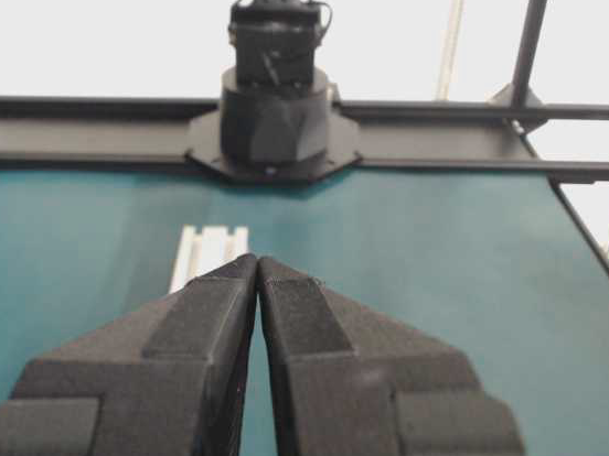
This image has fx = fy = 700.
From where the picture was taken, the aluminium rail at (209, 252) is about 0.616 meters away.
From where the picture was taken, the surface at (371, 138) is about 0.858 meters away.
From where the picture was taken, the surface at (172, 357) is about 0.096 meters away.
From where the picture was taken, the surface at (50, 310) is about 0.547 meters away.
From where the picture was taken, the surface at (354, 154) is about 0.783 meters away.
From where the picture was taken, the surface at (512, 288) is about 0.621 meters away.
